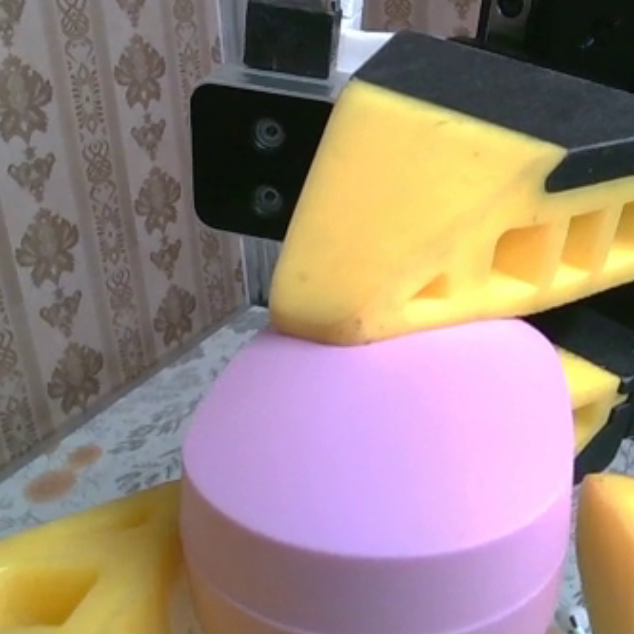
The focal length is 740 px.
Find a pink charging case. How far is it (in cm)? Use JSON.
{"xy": [376, 494], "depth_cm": 6.6}
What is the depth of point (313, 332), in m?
0.089
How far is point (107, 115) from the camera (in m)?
0.708
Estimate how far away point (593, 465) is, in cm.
14.1
